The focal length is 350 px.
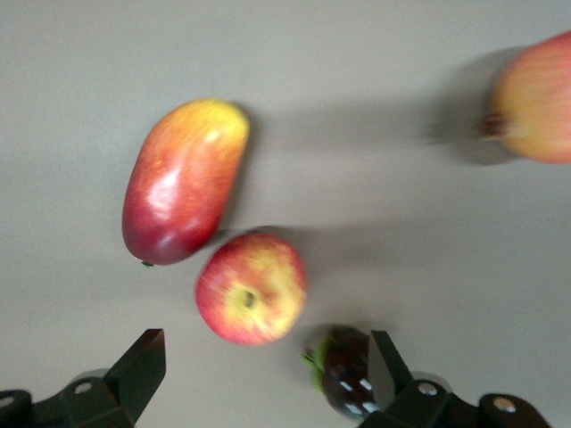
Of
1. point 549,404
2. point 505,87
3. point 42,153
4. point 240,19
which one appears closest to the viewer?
point 505,87

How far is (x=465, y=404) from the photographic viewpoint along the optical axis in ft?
0.345

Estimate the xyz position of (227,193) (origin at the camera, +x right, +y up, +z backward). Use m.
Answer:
(-0.041, 0.016, -0.230)

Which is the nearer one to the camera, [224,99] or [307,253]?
[224,99]

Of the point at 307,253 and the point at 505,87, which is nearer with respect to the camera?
the point at 505,87

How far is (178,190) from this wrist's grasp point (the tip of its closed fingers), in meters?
0.108

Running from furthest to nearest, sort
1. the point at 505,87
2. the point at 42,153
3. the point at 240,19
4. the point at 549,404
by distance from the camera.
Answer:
the point at 549,404, the point at 42,153, the point at 240,19, the point at 505,87

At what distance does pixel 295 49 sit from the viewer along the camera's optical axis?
23.6 cm

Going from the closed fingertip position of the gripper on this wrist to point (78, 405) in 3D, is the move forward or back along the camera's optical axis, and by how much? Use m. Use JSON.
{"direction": "back", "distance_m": 0.068}

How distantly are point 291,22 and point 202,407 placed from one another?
1.071 ft

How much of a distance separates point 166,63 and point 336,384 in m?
0.257

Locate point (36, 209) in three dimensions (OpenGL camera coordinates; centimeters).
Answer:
(-20.4, 0.6, -27.7)

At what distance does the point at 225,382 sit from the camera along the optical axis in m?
0.305

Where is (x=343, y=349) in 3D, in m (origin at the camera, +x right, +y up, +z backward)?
(0.040, -0.096, -0.249)

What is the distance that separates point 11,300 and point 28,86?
0.596ft

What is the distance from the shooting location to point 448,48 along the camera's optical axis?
230mm

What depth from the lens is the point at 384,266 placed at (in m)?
0.269

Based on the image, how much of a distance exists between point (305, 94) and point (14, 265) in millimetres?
278

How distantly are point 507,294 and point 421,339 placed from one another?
0.246 feet

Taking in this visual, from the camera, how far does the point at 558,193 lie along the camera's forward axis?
0.248m

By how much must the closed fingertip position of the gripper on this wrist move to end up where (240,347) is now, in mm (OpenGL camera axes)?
(-31, -49, -131)

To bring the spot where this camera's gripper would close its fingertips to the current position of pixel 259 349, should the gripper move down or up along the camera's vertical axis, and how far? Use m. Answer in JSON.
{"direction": "down", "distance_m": 0.051}

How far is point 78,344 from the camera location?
305 mm

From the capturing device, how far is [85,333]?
30.2 cm

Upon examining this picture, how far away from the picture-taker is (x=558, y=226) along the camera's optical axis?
0.254 meters

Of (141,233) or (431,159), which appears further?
(431,159)

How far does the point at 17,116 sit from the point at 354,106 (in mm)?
252
